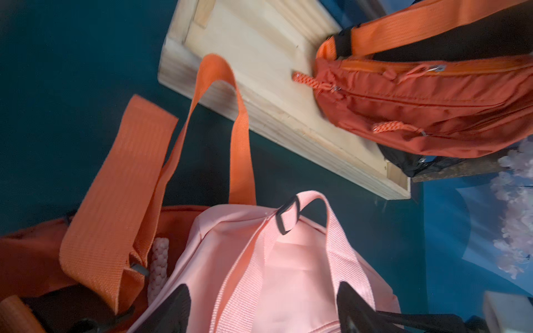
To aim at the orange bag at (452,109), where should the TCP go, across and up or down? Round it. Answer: Right by 25 centimeters, up by 5 centimeters
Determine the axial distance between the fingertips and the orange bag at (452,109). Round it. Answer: 20 centimeters
